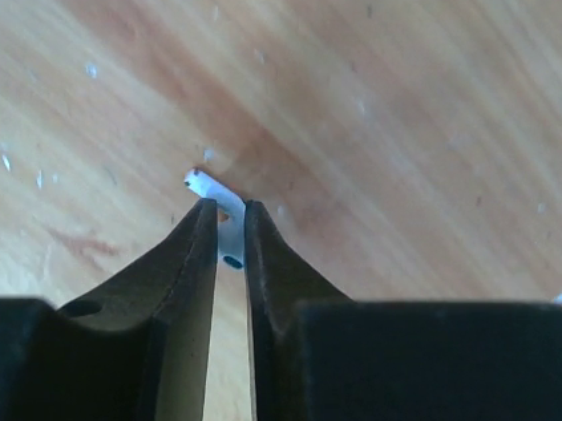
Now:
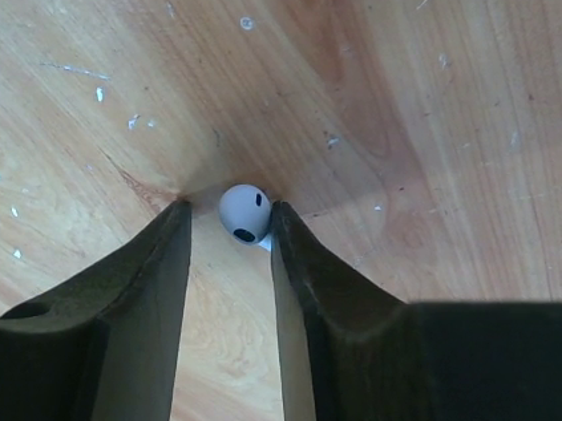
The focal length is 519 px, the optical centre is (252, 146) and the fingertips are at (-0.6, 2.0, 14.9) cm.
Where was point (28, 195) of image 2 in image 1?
out of view
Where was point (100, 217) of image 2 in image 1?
[47, 280]
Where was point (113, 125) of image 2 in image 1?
[26, 187]
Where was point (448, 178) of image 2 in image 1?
[327, 164]
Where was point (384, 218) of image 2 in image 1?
[292, 219]
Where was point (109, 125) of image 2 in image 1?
[23, 187]
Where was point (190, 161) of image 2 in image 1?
[99, 204]
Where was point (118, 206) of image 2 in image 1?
[59, 265]
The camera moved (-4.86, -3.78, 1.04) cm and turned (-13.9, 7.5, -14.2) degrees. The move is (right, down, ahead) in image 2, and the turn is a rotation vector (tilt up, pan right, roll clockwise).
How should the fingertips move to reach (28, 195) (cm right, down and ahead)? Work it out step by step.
Match in image 1: out of view, so can't triangulate
Depth by eye: about 14.8 cm
Right of the camera = (x - centre x) * depth / focal length = (28 - 252) * 14.8 / 519 = -6.4 cm
Down from the camera = (y - centre y) * depth / focal length = (195 - 146) * 14.8 / 519 = 1.4 cm
Offset = (right, down, depth) - fingertips = (-6.4, 1.4, 14.8) - (-0.6, 2.0, 14.9) = (-5.8, -0.6, -0.1) cm
Between the fingers? no
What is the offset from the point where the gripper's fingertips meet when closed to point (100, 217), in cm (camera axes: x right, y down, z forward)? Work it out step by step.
Match in image 1: (47, 280)
Lens distortion: small
Corrected for the turn = (47, 280) rotated by (13.9, -7.5, 14.2) degrees = (-43, 92)
Disparity in x = -43 - 100 = -143 px
Pixels from centre = -43 - 252 = -295 px
Depth = (focal length * move right - pixels from centre * move ahead) / disparity = (519 * (-4.86) - (-295) * 1.04) / (-143) = (-2522.34 - (-306.8)) / (-143) = -2215.54 / (-143) = 15.5 cm
Right of the camera = (x - centre x) * depth / focal length = (100 - 252) * 15.5 / 519 = -4.5 cm
Down from the camera = (y - centre y) * depth / focal length = (217 - 146) * 15.5 / 519 = 2.1 cm
Offset = (right, down, depth) - fingertips = (-4.5, 2.1, 15.5) - (-0.6, 2.0, 14.9) = (-3.9, 0.1, 0.6) cm
Between the fingers? maybe
